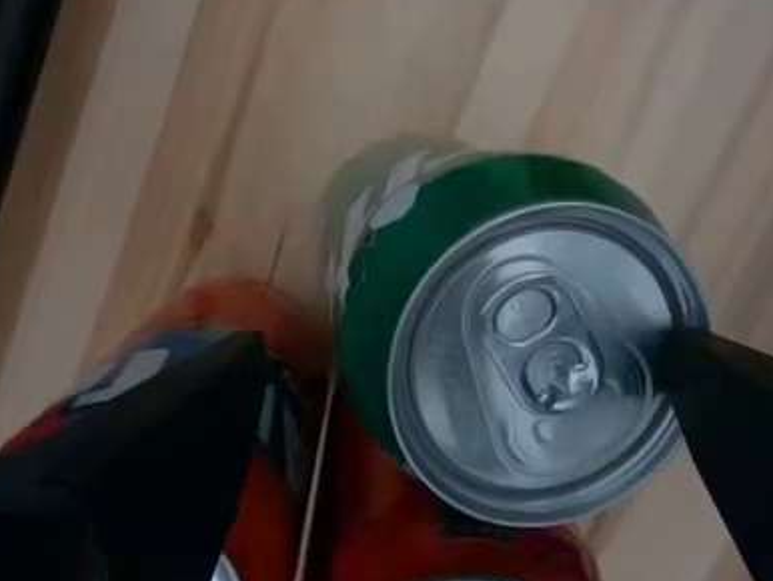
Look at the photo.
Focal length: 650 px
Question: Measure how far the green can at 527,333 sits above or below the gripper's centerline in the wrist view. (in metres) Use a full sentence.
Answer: Viewed through the wrist-mounted camera, the green can at 527,333 is displaced vertically from the gripper's boresight by 0.010 m up.

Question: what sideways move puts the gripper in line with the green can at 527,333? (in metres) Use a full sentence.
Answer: To line the gripper up with the green can at 527,333, it needs to move 0.009 m to the right.

